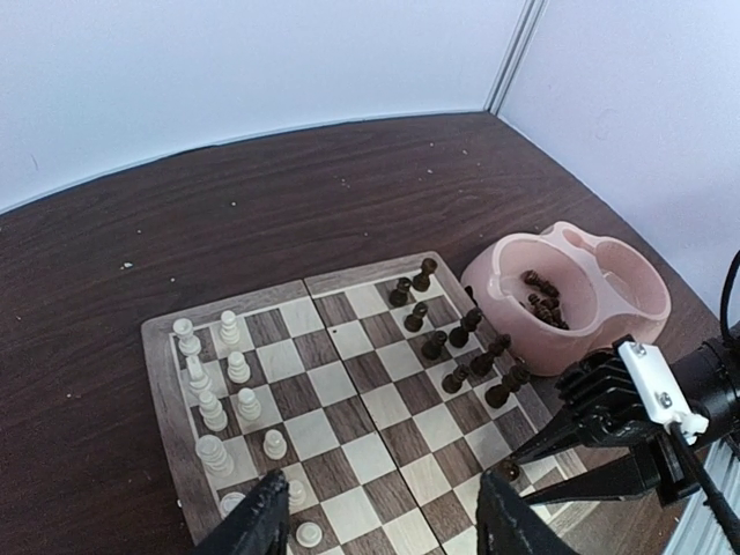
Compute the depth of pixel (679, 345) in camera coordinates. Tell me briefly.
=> 437 mm or so.
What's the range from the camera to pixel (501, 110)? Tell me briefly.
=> The depth is 820 mm.
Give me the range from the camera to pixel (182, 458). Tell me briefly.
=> It's about 216 mm away.
